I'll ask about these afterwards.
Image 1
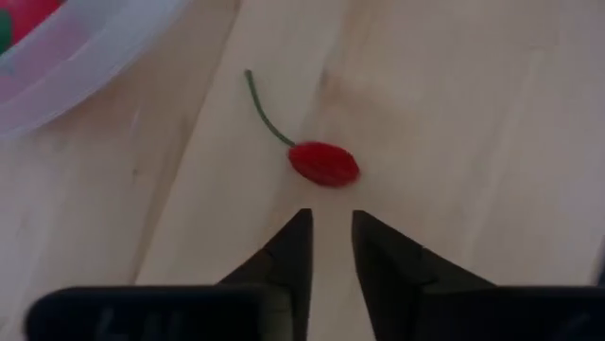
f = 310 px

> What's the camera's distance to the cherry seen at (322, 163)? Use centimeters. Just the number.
14.2
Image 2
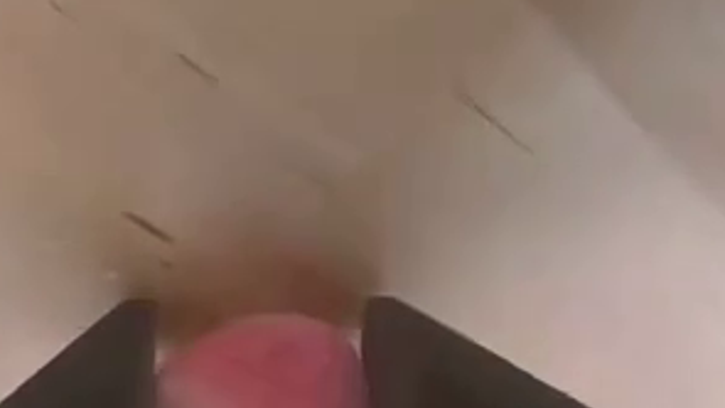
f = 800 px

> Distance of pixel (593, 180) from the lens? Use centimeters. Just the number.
10.9
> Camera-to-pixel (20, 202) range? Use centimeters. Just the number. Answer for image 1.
14.4
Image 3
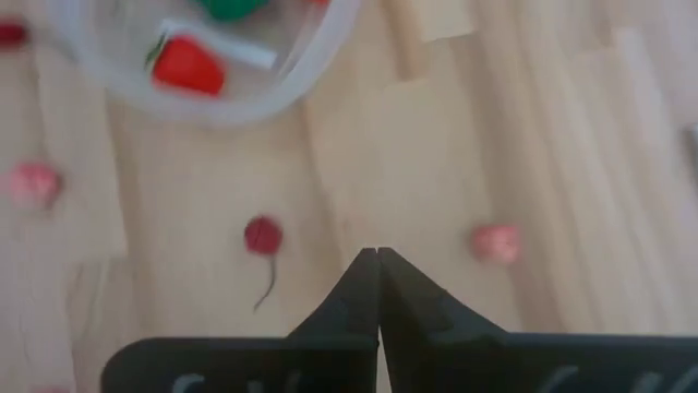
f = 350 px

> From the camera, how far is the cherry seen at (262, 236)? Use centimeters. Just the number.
22.3
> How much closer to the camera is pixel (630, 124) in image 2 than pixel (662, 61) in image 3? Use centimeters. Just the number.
14.7
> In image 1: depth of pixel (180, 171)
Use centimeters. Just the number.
14.7
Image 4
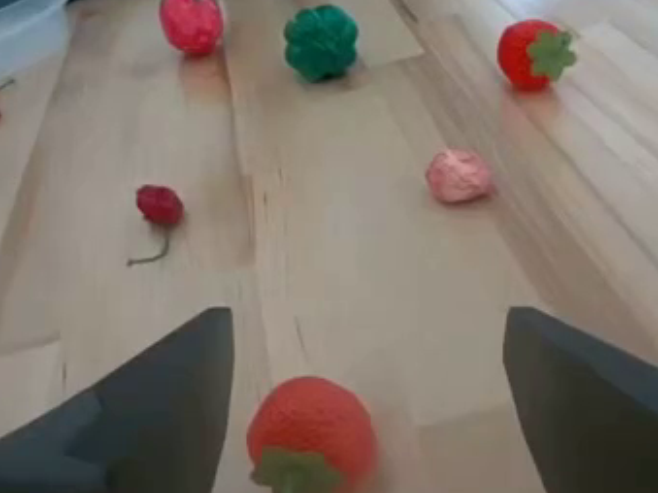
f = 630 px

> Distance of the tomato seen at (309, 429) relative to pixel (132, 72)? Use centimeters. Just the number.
37.5
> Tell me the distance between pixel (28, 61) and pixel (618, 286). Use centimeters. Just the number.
49.6
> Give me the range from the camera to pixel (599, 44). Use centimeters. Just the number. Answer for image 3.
25.5
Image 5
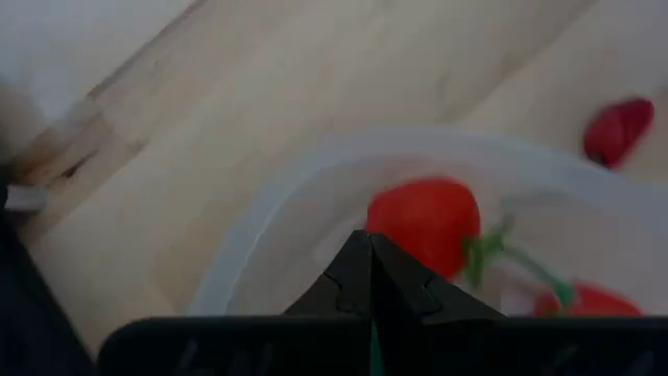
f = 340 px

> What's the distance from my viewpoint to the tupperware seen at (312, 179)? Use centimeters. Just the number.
15.6
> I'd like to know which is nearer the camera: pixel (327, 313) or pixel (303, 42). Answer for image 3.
pixel (327, 313)
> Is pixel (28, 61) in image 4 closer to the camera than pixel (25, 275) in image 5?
no
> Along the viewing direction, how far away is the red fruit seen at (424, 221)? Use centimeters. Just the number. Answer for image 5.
11.9
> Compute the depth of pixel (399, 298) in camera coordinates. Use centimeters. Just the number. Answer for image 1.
6.7
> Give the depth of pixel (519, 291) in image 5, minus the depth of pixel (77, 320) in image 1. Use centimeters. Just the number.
10.3
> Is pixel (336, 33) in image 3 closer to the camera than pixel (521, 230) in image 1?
no
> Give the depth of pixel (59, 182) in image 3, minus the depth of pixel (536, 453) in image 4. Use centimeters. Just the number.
14.7
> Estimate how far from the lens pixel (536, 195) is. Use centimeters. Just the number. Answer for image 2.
10.8
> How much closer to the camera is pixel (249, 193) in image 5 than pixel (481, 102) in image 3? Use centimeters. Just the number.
9.1
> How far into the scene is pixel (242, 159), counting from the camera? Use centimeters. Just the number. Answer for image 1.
14.8
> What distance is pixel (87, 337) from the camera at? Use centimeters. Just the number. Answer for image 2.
8.7
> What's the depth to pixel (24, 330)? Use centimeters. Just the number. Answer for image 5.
14.3
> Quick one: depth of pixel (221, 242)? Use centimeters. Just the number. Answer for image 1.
14.7
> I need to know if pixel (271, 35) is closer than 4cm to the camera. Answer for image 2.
no
